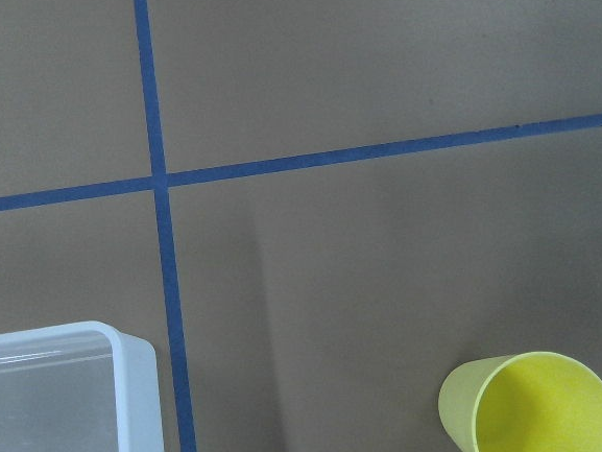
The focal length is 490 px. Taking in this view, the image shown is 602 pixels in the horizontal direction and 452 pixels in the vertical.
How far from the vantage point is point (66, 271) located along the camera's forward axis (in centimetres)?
32.4

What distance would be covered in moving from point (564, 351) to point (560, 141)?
15.1 cm

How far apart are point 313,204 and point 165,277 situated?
0.114m

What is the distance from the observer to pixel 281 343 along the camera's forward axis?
12.68 inches

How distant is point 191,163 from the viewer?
1.132ft

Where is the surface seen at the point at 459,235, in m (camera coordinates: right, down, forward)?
(0.111, 0.007, 0.344)

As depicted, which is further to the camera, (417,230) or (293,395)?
(417,230)

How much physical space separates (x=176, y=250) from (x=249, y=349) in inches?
3.29

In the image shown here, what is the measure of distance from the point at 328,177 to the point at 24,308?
0.224 m

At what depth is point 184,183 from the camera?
1.121ft

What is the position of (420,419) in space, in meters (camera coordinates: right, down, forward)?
(0.078, 0.126, 0.317)

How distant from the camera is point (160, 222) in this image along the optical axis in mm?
335

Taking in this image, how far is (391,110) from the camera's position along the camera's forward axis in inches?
14.25

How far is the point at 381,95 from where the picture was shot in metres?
0.364

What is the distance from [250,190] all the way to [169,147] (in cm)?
6.7

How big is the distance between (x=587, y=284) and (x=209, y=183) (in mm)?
274

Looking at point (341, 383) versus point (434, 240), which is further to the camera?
point (434, 240)

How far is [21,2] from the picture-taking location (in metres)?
0.365

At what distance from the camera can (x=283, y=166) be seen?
1.143 ft

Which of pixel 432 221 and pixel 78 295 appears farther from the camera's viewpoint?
pixel 432 221

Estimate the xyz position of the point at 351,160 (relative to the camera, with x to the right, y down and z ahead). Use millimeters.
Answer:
(36, -48, 352)
